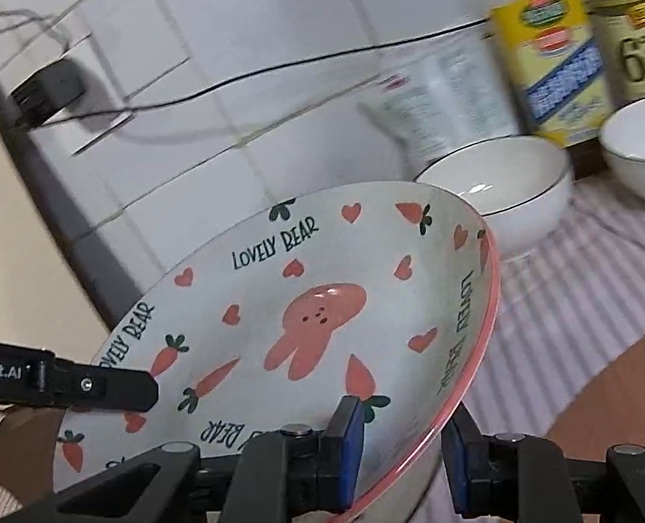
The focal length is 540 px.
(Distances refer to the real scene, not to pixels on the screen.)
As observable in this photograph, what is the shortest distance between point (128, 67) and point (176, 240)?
0.185 m

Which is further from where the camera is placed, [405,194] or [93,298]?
[93,298]

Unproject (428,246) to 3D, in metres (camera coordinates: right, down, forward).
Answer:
(0.040, -0.006, 0.202)

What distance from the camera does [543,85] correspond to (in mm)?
380

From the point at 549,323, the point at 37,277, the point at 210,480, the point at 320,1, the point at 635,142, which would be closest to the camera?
the point at 210,480

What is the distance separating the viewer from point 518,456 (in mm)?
85

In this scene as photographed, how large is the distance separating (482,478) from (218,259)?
0.638 ft

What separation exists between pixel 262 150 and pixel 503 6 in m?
0.249

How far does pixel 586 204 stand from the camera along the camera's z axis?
15.12 inches

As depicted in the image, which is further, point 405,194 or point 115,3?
point 115,3

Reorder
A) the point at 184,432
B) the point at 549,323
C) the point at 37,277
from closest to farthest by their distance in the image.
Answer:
the point at 184,432
the point at 549,323
the point at 37,277

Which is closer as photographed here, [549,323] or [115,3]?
[549,323]

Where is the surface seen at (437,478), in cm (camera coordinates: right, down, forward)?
(5.6, 10.9, 25.5)

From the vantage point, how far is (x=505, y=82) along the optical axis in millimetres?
430

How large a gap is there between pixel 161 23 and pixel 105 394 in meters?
0.342

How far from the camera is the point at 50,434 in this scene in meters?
0.499

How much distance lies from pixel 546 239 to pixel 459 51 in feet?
0.584

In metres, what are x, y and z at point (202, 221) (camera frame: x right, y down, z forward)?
(-0.121, -0.041, 0.539)

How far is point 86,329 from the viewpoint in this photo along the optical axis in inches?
21.09

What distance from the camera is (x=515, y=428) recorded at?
10.38 inches

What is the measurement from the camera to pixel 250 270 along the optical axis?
25.6 centimetres

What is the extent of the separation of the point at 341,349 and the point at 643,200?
29.1cm

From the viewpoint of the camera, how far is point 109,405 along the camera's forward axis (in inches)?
8.68
